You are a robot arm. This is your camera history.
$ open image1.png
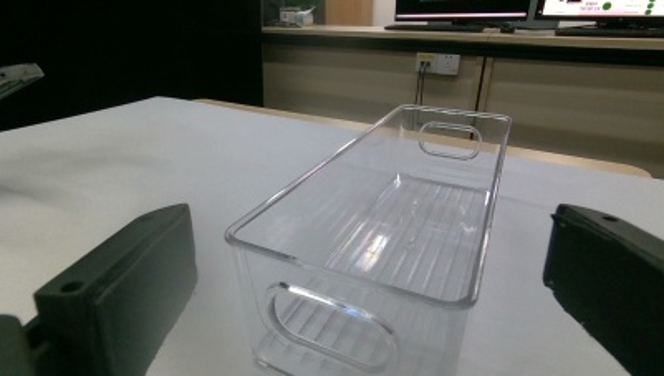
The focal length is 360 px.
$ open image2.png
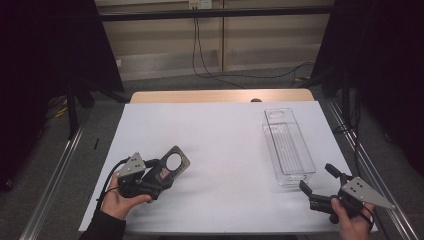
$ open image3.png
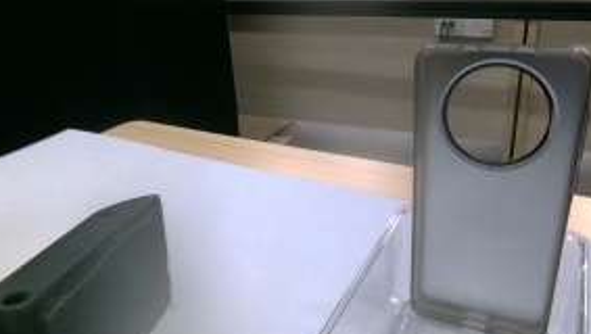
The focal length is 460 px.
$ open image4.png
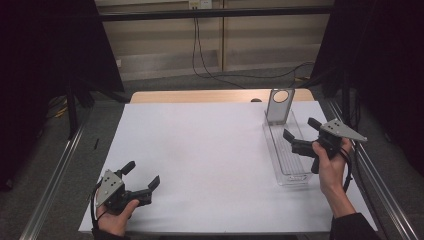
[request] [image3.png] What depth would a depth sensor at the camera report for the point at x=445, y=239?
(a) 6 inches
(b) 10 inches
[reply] (b) 10 inches
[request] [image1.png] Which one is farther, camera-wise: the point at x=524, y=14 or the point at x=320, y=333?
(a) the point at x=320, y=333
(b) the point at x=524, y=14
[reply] (b) the point at x=524, y=14
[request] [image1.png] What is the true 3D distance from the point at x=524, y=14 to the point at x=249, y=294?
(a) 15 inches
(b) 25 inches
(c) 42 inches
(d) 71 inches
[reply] (d) 71 inches
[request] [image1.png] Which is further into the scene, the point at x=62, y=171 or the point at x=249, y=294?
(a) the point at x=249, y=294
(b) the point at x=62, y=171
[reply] (b) the point at x=62, y=171
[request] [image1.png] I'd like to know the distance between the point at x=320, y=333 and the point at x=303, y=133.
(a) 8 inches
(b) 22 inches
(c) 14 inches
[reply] (c) 14 inches
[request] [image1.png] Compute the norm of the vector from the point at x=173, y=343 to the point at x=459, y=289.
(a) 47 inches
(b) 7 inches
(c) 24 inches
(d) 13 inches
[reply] (b) 7 inches
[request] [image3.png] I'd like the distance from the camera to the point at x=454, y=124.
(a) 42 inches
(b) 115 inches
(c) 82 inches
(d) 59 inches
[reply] (d) 59 inches
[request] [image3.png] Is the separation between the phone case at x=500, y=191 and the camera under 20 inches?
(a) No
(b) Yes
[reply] (b) Yes
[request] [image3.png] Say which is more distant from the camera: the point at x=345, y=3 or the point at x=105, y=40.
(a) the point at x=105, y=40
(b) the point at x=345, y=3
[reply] (a) the point at x=105, y=40
